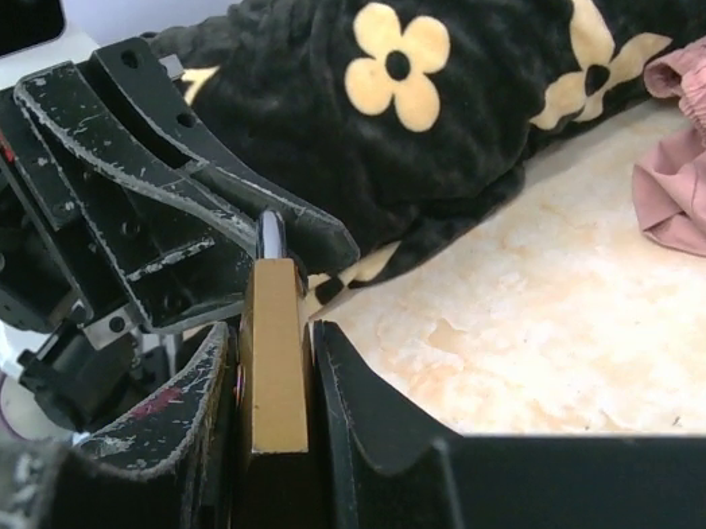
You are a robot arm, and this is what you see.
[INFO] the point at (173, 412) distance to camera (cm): 8.6
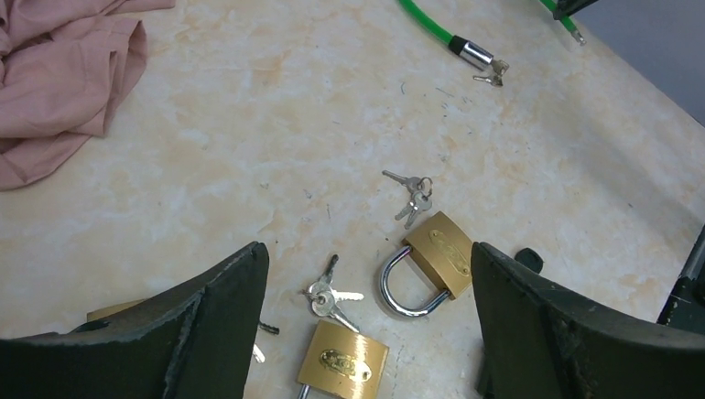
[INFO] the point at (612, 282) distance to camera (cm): 39.2
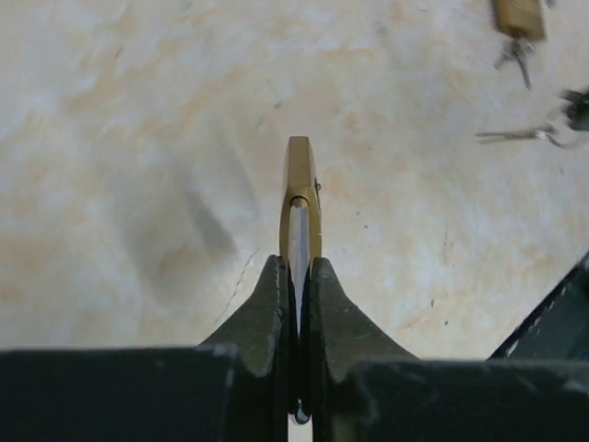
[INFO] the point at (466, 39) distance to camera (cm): 40.1
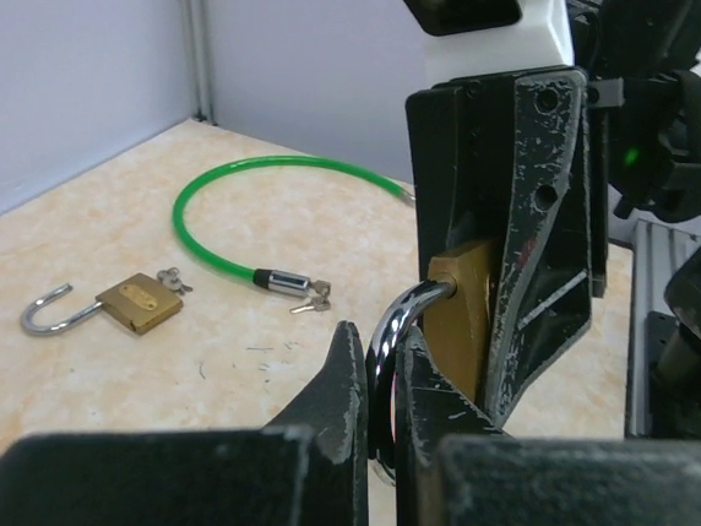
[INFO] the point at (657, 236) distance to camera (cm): 70.0
